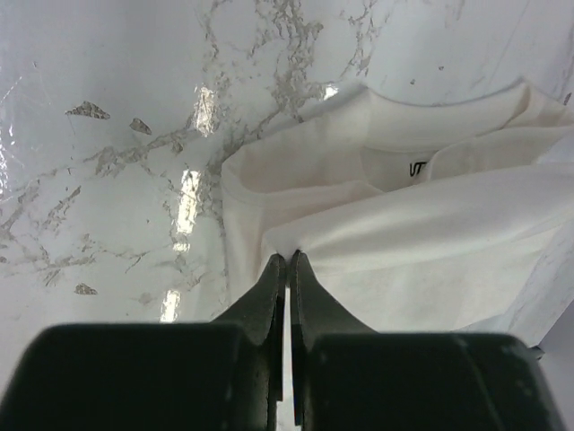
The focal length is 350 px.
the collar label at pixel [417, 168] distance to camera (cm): 24.1
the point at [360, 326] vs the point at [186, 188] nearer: point at [360, 326]
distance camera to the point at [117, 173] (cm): 15.8
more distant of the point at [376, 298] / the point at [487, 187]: point at [376, 298]
